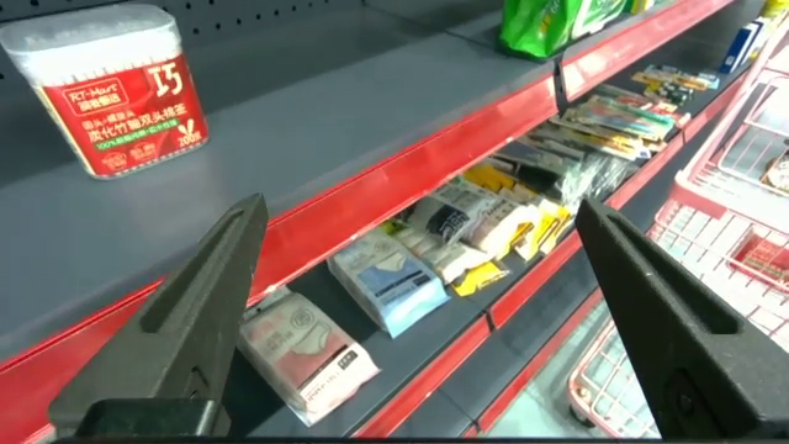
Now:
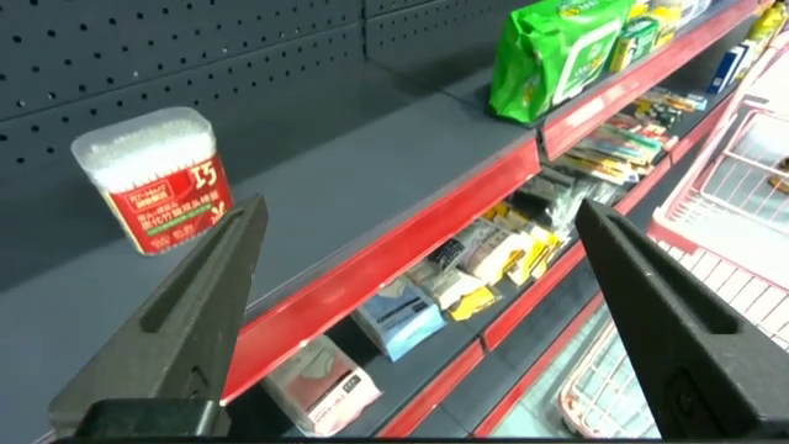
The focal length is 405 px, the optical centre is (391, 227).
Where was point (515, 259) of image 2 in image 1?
[523, 233]
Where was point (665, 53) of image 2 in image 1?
[689, 0]
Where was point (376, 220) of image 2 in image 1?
[372, 143]
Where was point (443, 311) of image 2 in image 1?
[446, 285]
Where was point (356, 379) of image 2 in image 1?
[353, 355]
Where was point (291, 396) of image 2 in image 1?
[281, 373]
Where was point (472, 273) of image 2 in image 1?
[478, 246]
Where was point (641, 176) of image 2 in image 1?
[653, 153]
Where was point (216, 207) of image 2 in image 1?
[184, 126]
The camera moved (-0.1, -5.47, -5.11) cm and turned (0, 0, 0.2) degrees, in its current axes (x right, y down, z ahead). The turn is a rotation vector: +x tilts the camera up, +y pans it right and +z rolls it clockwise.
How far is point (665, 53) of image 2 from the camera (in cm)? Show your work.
Match in image 1: (689, 0)
Lens distortion: small
With the camera's turn undone = (689, 0) rotated by (0, 0, -0.2) degrees = (688, -1)
Parallax in y = -1 - 53 = -54 px
Pixels from centre = -1 - 227 = -228 px
Depth = (focal length * move down - pixels from centre * move ahead) / parallax = (405 * (-5.47) - (-228) * (-5.11)) / (-54) = (-2215.35 - 1165.08) / (-54) = -3380.43 / (-54) = 62.6 cm
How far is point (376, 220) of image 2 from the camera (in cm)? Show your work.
Match in image 1: (372, 143)
Lens distortion: small
With the camera's turn undone = (372, 143) rotated by (0, 0, -0.2) degrees = (372, 143)
Parallax in y = 143 - 220 = -77 px
Pixels from centre = 143 - 227 = -84 px
Depth = (focal length * move down - pixels from centre * move ahead) / parallax = (405 * (-5.47) - (-84) * (-5.11)) / (-77) = (-2215.35 - 429.24) / (-77) = -2644.59 / (-77) = 34.3 cm
